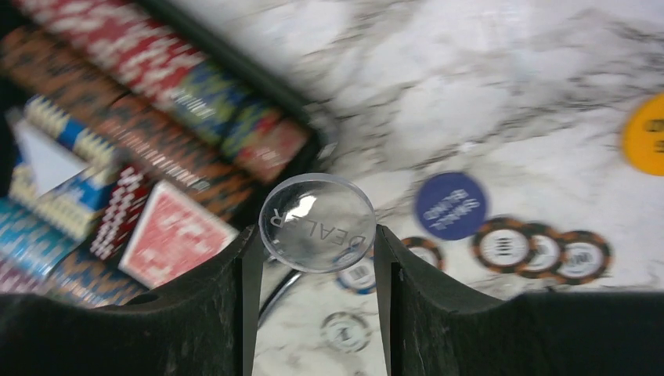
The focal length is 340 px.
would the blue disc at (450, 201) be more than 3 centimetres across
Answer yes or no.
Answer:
yes
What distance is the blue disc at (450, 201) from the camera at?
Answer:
around 22.5 centimetres
